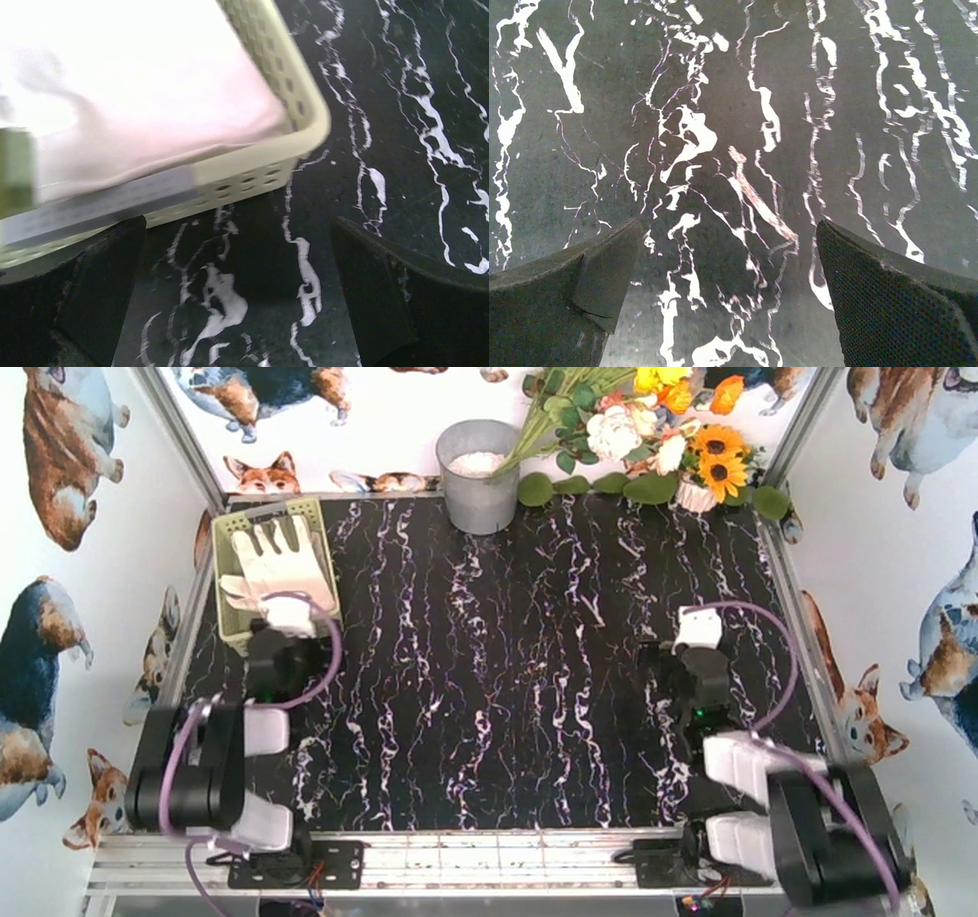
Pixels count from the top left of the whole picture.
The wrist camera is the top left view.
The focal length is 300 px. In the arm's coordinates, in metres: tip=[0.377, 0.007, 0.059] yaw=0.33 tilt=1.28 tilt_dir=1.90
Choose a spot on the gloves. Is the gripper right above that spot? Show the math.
Gloves: at (153, 91)
Going straight down, the gripper lands at: (239, 245)
Error right in the image ≈ -0.045 m
Error up in the image ≈ 0.069 m
Image right, in the arm's axes = (cos(yaw), sin(yaw)) = (cos(0.33), sin(0.33)) = (0.946, 0.324)
Image up, in the arm's axes = (-sin(yaw), cos(yaw)) = (-0.324, 0.946)
Move = error right * image right + error up * image up = -0.045 * (0.946, 0.324) + 0.069 * (-0.324, 0.946) = (-0.065, 0.051) m
Target = tip + move = (0.377, 0.007) + (-0.065, 0.051) = (0.312, 0.058) m
Length of the move = sqrt((-0.065)^2 + 0.051^2) = 0.083 m
Lined up (within 0.02 m)? 0.083 >= 0.02, so no
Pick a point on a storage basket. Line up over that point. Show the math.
Storage basket: at (305, 100)
Going straight down, the gripper lands at: (239, 245)
Error right in the image ≈ 0.033 m
Error up in the image ≈ 0.049 m
Image right, in the arm's axes = (cos(yaw), sin(yaw)) = (cos(0.33), sin(0.33)) = (0.946, 0.324)
Image up, in the arm's axes = (-sin(yaw), cos(yaw)) = (-0.324, 0.946)
Move = error right * image right + error up * image up = 0.033 * (0.946, 0.324) + 0.049 * (-0.324, 0.946) = (0.015, 0.057) m
Target = tip + move = (0.377, 0.007) + (0.015, 0.057) = (0.392, 0.064) m
Length of the move = sqrt(0.015^2 + 0.057^2) = 0.059 m
Lined up before moving (within 0.02 m)? 0.059 >= 0.02, so no
